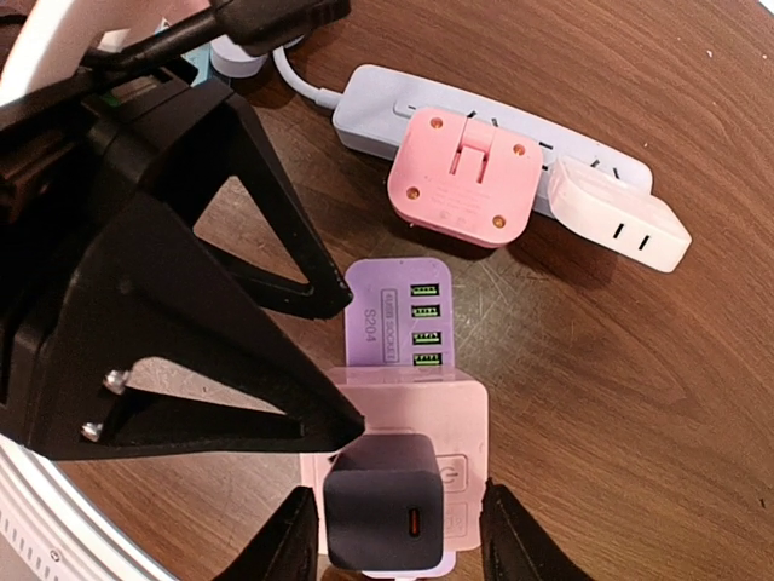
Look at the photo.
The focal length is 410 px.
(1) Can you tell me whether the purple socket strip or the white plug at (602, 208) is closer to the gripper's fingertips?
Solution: purple socket strip
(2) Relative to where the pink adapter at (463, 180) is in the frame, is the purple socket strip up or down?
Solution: down
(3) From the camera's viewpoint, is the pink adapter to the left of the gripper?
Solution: Nope.
